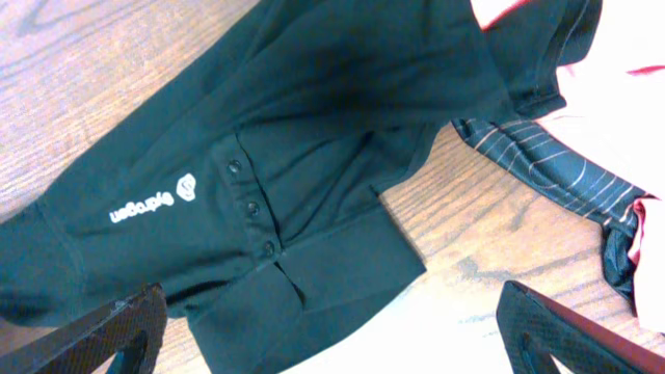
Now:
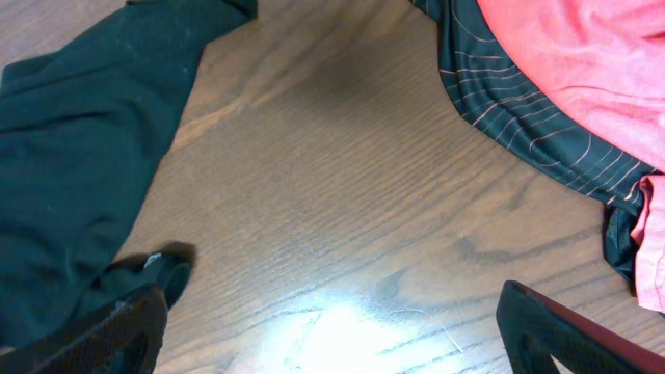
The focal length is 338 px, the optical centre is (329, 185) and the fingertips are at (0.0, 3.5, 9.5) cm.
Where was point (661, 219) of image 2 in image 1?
[654, 241]
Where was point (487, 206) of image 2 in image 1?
[489, 226]
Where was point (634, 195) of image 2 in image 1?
[628, 217]
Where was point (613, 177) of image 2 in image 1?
[608, 199]
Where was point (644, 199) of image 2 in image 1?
[638, 221]
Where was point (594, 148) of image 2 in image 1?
[589, 171]
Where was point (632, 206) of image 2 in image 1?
[627, 227]
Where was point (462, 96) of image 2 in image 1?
[465, 122]
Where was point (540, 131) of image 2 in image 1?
[538, 154]
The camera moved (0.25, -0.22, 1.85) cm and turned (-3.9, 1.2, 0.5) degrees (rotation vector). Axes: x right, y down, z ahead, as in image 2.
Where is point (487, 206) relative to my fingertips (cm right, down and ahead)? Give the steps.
Same point in image 1: (489, 226)
Lens distortion: small
With the camera's turn undone = (489, 226) rotated by (3.9, -1.2, -0.5) degrees = (480, 201)
Shift in x = 480 - 487 = -7 px, too small to triangulate
Depth: about 27.1 cm
Right of the camera = (x - centre x) * depth / focal length = (487 - 329) * 27.1 / 338 = 12.7 cm
Down from the camera = (y - centre y) * depth / focal length = (206 - 185) * 27.1 / 338 = 1.7 cm
From the fingertips = (right, down, depth) - fingertips = (12.7, 1.7, 27.1) - (0.0, 3.5, 9.5) = (12.7, -1.8, 17.6) cm
Is that point where the fingertips would close? no
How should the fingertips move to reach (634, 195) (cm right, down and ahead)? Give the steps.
Same point in image 1: (628, 217)
Lens distortion: small
With the camera's turn undone = (628, 217) rotated by (3.9, -1.2, -0.5) degrees = (615, 191)
Shift in x = 615 - 634 = -19 px
Pixels from centre = 615 - 329 = 286 px
Depth = (focal length * move right - pixels from centre * move ahead) / shift = (338 * 0.25 - 286 * 1.85) / (-19) = (84.5 - 529.1) / (-19) = -444.6 / (-19) = 23.4 cm
Right of the camera: about 21.4 cm
Down from the camera: about 0.7 cm
From the fingertips = (right, down, depth) - fingertips = (21.4, 0.7, 23.4) - (0.0, 3.5, 9.5) = (21.4, -2.8, 13.9) cm
Is that point where the fingertips would close? no
